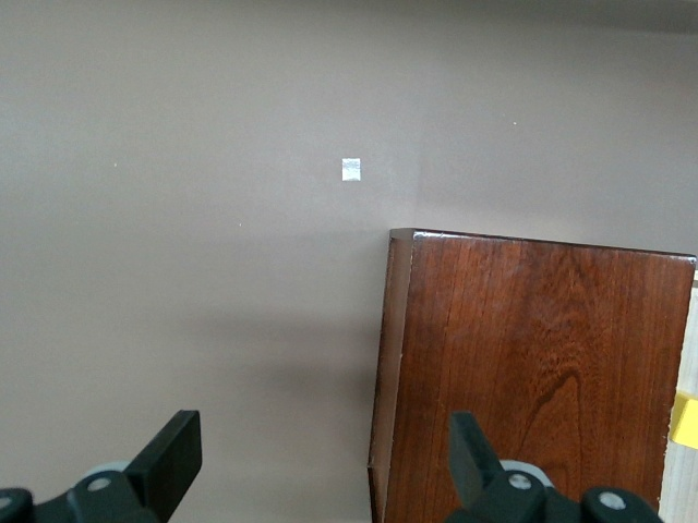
Operator: Relative to the gripper, is the block at pixel (549, 338) on the left?
Options: Yes | No
Robot: No
Operator: How far forward until the jaws are level with the block at pixel (549, 338)?
Options: 211 mm | 45 mm | 98 mm
Robot: 211 mm
